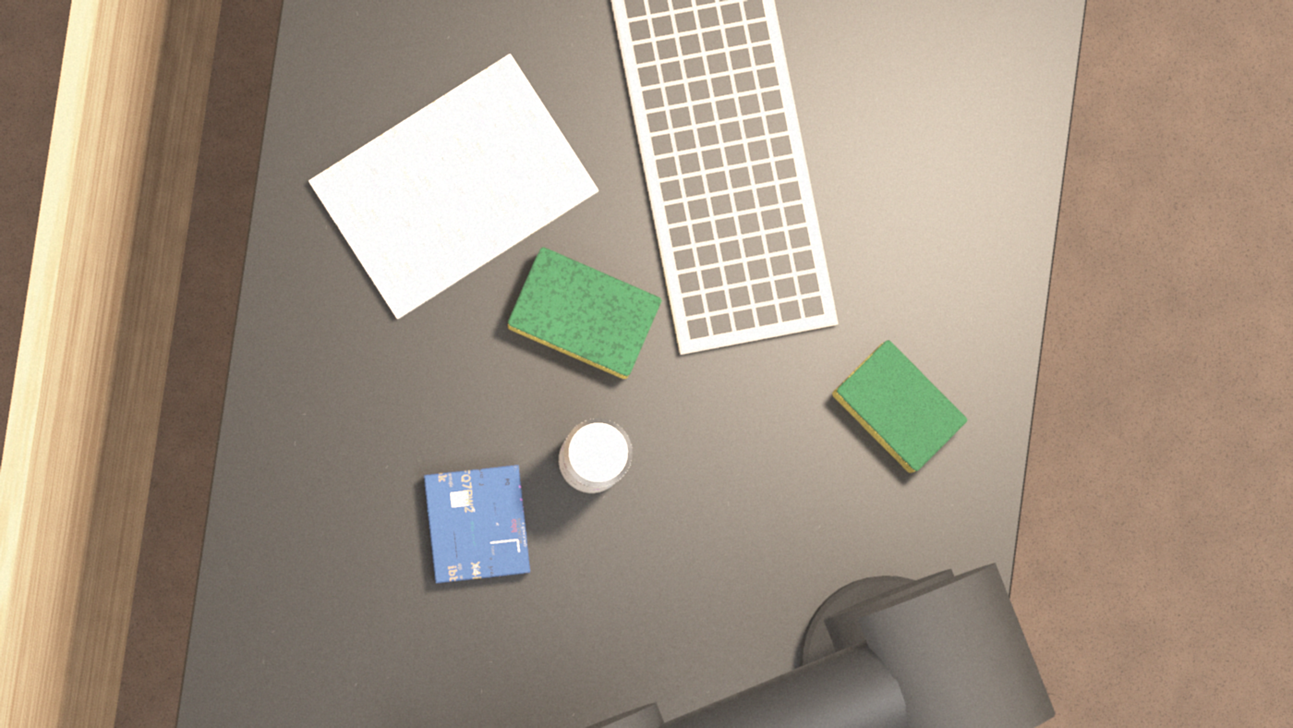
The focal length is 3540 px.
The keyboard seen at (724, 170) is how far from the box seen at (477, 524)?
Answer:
Approximately 35cm.
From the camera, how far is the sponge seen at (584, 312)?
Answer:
Approximately 283cm.
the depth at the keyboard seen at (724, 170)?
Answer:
Approximately 287cm.
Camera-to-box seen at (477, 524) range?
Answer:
Approximately 283cm.
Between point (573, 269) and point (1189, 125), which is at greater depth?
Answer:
Point (1189, 125).
